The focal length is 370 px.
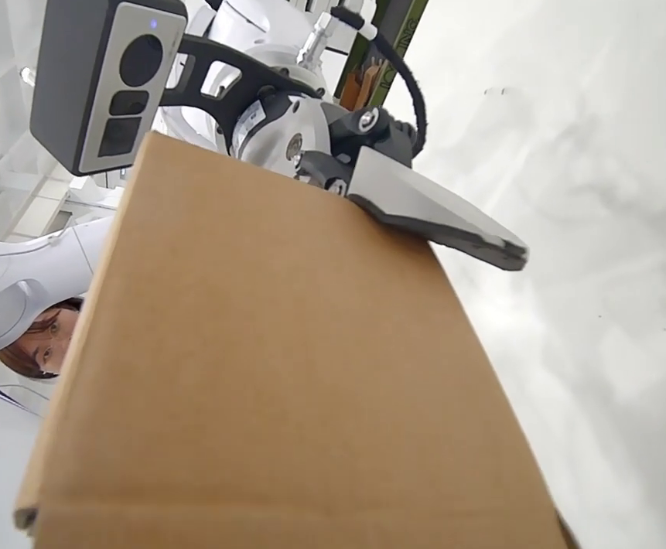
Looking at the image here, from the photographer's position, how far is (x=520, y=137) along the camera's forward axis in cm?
29.0

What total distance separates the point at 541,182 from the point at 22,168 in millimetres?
5409

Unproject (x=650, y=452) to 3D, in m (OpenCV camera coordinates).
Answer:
(0.157, 0.088, 0.193)

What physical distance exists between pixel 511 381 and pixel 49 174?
572.5 centimetres

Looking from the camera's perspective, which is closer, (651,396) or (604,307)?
(651,396)

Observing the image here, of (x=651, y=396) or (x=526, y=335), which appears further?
(x=526, y=335)

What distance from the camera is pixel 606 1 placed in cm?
23.0

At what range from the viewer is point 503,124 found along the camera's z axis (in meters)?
0.31

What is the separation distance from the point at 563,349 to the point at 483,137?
18.3cm

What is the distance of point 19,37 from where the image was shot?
126.20 inches

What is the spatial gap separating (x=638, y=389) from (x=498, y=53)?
0.27m

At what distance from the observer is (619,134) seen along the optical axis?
0.22 metres

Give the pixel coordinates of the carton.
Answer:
(281, 417)

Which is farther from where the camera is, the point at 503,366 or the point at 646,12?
the point at 503,366

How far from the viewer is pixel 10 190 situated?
3.71 meters

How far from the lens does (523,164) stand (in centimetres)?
28.7

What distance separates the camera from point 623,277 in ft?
0.71

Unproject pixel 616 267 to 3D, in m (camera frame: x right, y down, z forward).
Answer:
(0.157, -0.004, 0.221)
